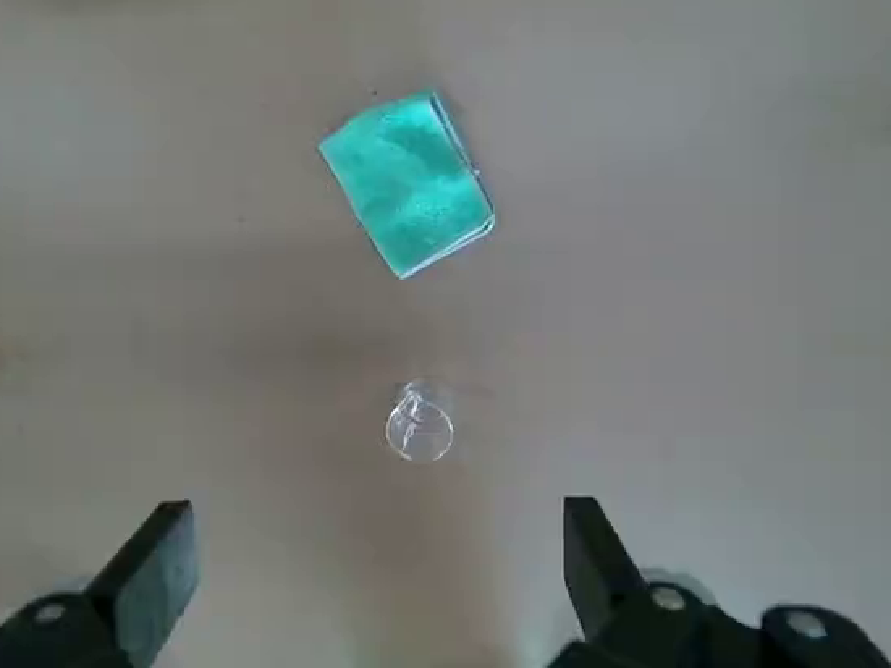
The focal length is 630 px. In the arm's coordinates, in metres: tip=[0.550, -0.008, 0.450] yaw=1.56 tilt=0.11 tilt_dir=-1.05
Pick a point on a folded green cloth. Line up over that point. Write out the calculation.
Folded green cloth: pixel (405, 185)
Where the gripper would land: (457, 259)
Offset right in the image ≈ -0.048 m
Offset up in the image ≈ 0.069 m
Image right, in the arm's axes = (cos(yaw), sin(yaw)) = (cos(1.56), sin(1.56)) = (0.011, 1.000)
Image up, in the arm's axes = (-sin(yaw), cos(yaw)) = (-1.000, 0.011)
Move = offset right * image right + offset up * image up = -0.048 * (0.011, 1.000) + 0.069 * (-1.000, 0.011) = (-0.070, -0.047) m
Goal = tip + move = (0.550, -0.008) + (-0.070, -0.047) = (0.480, -0.055) m
Distance to move = sqrt((-0.070)^2 + (-0.047)^2) = 0.084 m
Lined up before moving (within 0.02 m)? 0.084 >= 0.02, so no
